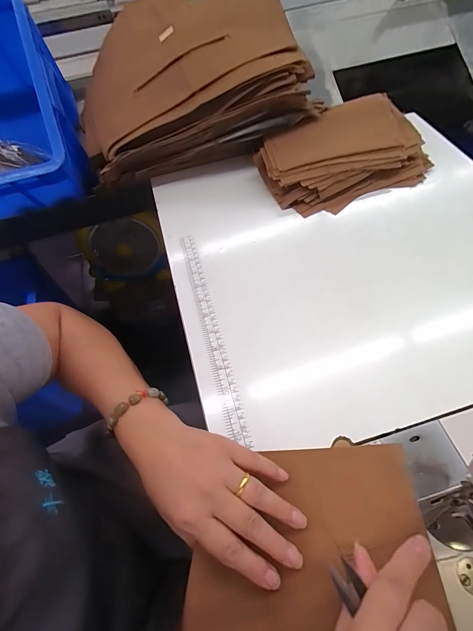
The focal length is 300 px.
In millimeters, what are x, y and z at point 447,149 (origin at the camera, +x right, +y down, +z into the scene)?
(399, -315, 567)

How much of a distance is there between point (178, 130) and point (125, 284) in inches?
20.97

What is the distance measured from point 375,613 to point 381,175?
0.523m

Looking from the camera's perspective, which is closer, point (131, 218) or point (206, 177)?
point (206, 177)

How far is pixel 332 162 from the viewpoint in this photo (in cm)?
46.3

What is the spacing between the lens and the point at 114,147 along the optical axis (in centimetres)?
49.0

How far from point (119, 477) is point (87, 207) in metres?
0.475

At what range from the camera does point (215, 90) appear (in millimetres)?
472

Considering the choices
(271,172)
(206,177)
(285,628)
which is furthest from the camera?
(206,177)

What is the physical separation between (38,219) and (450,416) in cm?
72.0

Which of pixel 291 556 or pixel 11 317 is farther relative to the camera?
pixel 11 317

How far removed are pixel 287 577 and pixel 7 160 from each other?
77.5cm

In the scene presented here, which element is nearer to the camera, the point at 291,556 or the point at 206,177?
the point at 291,556

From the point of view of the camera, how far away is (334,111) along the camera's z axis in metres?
0.496

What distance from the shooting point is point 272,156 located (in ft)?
1.691

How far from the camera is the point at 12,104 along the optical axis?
62.4cm

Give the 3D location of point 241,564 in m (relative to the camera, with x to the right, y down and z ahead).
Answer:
(0.004, 0.193, 0.232)

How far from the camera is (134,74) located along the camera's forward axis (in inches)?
21.22

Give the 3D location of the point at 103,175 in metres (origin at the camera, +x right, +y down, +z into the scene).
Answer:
(-0.222, -0.234, 0.499)

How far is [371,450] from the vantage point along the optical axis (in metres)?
0.293

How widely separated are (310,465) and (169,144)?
1.645 feet

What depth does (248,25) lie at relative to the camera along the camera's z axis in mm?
484

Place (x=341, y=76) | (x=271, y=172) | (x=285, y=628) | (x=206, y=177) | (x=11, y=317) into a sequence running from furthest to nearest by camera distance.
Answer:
1. (x=341, y=76)
2. (x=206, y=177)
3. (x=271, y=172)
4. (x=11, y=317)
5. (x=285, y=628)
